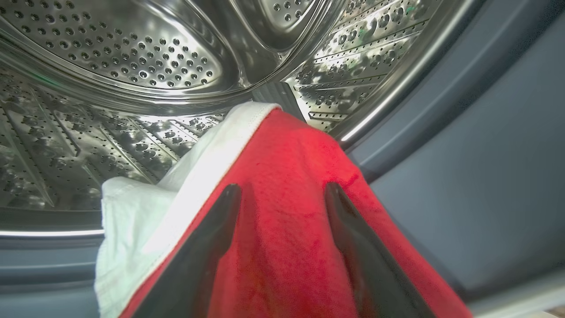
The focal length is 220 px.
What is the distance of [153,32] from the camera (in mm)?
296

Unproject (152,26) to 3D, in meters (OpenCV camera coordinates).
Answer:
(-0.186, -0.203, 0.289)

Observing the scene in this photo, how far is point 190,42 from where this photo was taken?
12.64 inches

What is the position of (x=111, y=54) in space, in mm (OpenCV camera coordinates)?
(-251, -170, 297)

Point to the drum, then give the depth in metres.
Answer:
(133, 58), 0.311 metres

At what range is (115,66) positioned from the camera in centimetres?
31.1

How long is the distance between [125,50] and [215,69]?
0.129m

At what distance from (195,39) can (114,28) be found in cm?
10.5

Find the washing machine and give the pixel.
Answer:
[485, 154]

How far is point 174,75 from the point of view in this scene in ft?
1.126

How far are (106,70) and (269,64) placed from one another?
0.833 feet

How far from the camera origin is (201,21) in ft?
1.002

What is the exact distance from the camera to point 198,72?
13.81 inches

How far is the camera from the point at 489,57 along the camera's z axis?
0.185 m

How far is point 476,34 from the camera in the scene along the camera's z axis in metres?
0.186

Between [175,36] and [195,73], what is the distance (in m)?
0.058
